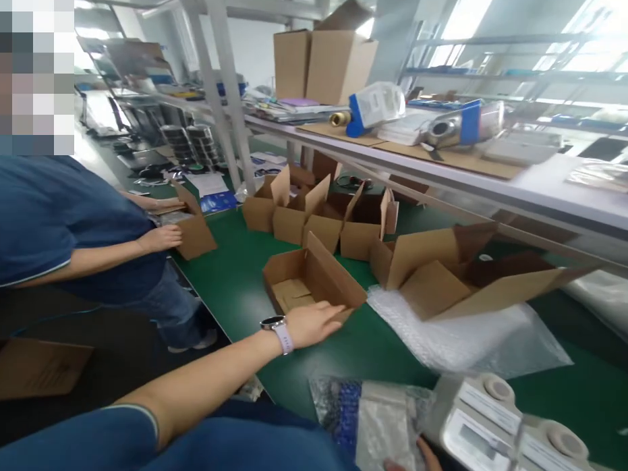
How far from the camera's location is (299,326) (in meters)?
0.33

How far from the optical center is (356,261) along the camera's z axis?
0.77m

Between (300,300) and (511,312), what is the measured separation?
1.850 ft

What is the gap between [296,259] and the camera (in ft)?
1.87

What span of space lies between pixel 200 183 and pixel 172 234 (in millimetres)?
727

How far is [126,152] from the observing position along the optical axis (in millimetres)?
1349

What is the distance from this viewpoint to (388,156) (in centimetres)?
40.8

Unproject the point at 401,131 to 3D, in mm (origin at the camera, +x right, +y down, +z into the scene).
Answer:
(179, -287, 459)

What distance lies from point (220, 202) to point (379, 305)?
2.954ft

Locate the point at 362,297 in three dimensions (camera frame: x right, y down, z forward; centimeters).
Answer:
(8.4, 14.6, 38.3)

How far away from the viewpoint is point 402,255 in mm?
525

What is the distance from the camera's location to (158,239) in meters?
0.51

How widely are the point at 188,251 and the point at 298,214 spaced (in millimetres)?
392

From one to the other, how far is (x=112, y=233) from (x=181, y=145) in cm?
95.4

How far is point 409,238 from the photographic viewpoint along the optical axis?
1.591 ft

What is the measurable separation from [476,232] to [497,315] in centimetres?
32.6

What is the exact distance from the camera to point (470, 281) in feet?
2.80

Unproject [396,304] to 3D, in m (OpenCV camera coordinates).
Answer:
(0.227, 0.253, 0.607)
